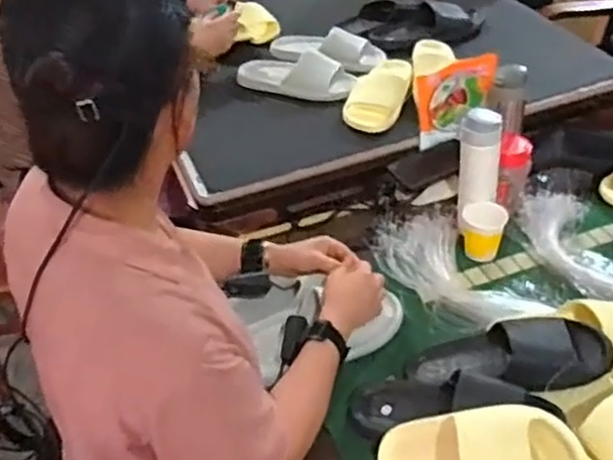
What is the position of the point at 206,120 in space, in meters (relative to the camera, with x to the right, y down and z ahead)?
(-0.196, -0.214, 1.347)

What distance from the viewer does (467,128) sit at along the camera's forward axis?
1.084 metres

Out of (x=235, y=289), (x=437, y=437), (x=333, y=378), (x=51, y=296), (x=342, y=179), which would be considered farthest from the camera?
(x=342, y=179)

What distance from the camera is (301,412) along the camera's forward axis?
0.831 metres

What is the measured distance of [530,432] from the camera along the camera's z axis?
71.6 centimetres

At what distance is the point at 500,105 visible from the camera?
1203mm

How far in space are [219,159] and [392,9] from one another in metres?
0.540

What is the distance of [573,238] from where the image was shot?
3.696 ft

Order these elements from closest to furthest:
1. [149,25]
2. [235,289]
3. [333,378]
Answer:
[149,25], [333,378], [235,289]

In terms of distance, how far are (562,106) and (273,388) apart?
790 mm

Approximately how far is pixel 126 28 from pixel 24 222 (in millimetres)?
299

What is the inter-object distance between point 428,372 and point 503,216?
29.8 cm

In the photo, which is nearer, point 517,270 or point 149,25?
point 149,25

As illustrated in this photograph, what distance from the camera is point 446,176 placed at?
1.186 metres

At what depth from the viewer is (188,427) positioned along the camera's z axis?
714 mm

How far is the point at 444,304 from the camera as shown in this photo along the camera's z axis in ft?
3.481

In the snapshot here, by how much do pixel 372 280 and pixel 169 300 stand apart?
364 mm

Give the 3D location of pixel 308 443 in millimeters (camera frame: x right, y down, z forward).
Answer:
(2, 259, 841)

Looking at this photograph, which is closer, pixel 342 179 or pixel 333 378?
pixel 333 378

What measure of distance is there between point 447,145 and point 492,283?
28.1 cm

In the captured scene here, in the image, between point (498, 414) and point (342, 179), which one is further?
point (342, 179)

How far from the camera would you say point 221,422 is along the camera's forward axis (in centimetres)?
72.0

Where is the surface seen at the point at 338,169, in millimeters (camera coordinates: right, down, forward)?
(56, -106, 1216)
